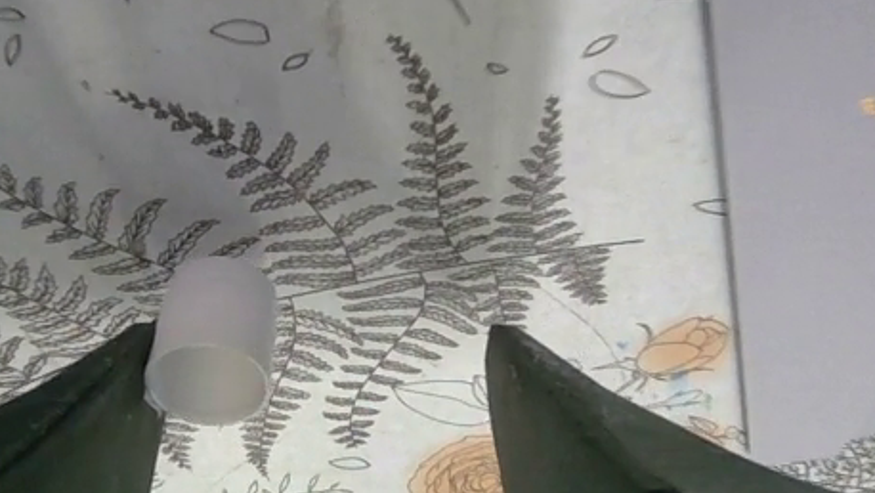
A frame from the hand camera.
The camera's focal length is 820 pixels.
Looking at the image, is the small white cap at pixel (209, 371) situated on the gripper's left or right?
left
